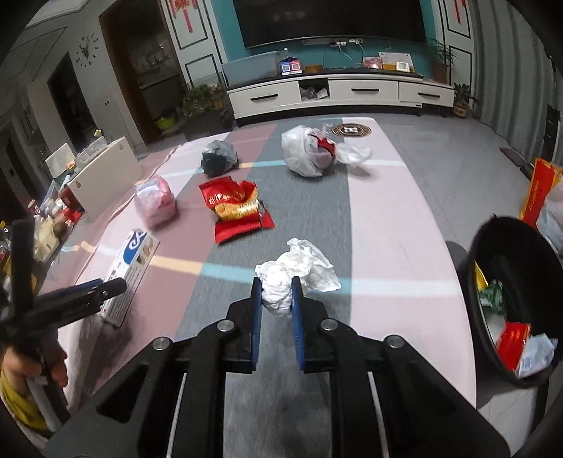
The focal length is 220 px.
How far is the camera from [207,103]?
170.9cm

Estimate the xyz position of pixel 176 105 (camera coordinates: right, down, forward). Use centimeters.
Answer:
(-172.2, -208.9, 294.5)

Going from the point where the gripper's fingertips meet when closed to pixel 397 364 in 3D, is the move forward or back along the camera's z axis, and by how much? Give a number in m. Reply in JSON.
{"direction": "back", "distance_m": 0.078}

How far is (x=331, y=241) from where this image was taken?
0.217 metres

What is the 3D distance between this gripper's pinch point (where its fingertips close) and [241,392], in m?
0.095

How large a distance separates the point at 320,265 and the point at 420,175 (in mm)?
1073

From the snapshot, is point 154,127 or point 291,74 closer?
point 291,74

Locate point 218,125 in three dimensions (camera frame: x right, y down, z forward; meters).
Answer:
(-0.489, -0.839, 1.573)

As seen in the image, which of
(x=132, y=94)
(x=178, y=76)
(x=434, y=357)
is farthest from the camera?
(x=178, y=76)

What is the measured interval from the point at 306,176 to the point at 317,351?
0.257m

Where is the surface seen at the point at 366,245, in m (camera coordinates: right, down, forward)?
(0.088, 0.016, 0.205)

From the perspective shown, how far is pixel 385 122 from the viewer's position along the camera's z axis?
139.0 centimetres

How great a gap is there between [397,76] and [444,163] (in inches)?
35.58

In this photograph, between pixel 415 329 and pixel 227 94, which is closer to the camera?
pixel 415 329

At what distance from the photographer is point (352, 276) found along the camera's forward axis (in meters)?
0.185

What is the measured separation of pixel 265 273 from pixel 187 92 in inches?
94.03

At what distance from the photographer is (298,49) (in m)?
1.417

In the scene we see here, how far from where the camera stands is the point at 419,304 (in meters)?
0.150

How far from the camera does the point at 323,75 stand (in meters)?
1.360

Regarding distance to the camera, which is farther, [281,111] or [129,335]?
[281,111]

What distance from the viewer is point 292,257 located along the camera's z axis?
0.134m

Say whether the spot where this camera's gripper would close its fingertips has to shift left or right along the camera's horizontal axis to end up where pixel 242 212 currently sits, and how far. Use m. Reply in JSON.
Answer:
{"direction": "left", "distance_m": 0.040}

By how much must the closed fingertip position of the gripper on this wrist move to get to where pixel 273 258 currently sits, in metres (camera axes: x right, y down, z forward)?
(-0.006, -0.007, 0.088)

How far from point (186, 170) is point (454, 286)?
475mm

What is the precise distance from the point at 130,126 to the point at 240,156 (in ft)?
9.105

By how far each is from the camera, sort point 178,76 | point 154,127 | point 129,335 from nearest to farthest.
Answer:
point 129,335, point 154,127, point 178,76

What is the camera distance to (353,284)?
7.09 inches
